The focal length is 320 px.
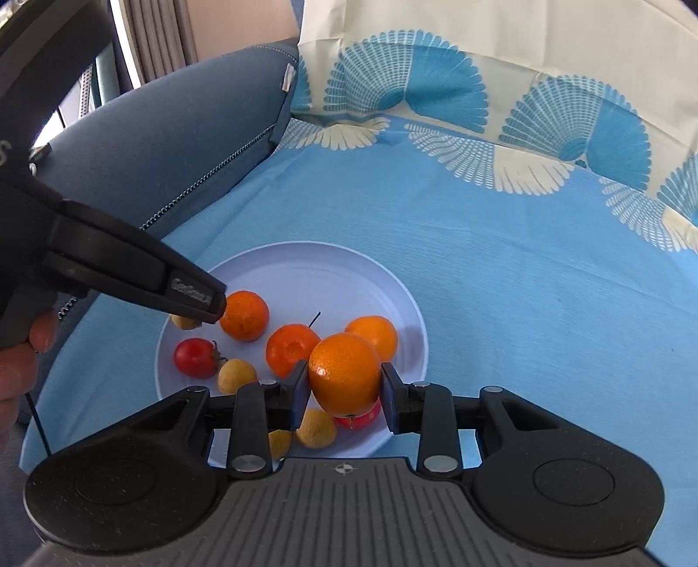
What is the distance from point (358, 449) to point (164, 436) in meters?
0.138

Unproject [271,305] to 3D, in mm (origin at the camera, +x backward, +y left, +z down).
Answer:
(-261, 61, 10)

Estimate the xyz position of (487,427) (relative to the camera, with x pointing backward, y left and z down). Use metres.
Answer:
(-0.079, -0.039, 0.037)

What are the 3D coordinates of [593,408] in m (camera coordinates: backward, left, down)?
(-0.189, -0.194, 0.091)

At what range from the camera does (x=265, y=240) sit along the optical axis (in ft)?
1.056

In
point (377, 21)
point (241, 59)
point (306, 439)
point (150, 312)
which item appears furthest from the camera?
point (241, 59)

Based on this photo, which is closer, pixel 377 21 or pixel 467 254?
pixel 467 254

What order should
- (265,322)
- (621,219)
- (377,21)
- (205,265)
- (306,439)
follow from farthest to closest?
1. (377,21)
2. (621,219)
3. (205,265)
4. (265,322)
5. (306,439)

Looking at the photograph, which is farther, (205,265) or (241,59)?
(241,59)

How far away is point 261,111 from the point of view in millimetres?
435

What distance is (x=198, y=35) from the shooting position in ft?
2.150

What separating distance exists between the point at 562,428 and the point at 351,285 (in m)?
0.214

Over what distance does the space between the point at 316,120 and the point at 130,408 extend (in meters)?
0.496

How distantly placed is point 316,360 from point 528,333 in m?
0.199

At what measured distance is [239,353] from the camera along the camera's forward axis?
0.770 ft

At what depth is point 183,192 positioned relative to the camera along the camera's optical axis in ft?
1.132

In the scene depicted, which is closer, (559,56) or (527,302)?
(527,302)

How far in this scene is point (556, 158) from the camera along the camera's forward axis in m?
0.397

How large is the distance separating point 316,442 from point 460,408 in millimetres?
120

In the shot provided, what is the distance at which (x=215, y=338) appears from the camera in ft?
0.791

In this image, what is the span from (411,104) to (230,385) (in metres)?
0.465

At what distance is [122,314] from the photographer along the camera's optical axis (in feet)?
0.828

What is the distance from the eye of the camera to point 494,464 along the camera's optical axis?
54 mm
